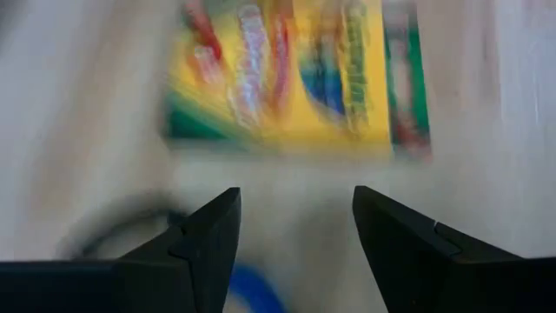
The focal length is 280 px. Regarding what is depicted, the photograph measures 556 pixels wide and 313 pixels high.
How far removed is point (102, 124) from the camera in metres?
0.142

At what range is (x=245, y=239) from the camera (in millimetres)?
115

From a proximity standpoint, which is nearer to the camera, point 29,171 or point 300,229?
point 300,229

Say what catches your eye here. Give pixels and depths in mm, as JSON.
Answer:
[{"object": "box", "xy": [295, 74], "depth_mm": 127}]

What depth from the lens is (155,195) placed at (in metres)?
0.126

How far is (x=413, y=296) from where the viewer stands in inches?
2.76

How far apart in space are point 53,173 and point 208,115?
83 millimetres

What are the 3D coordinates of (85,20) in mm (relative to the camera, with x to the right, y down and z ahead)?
(-114, -81, 167)

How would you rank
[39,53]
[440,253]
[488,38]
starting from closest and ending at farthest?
[440,253] < [488,38] < [39,53]

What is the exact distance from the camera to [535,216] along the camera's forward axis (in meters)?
0.103

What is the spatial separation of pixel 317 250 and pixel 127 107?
0.115m

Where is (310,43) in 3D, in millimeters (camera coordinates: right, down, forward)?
(15, -52, 130)

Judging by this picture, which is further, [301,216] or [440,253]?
[301,216]

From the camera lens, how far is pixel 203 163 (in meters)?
0.128

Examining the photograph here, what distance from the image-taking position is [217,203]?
0.090 metres

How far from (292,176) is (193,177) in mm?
44

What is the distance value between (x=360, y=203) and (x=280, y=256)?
0.038 m

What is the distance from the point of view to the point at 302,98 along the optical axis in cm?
12.2
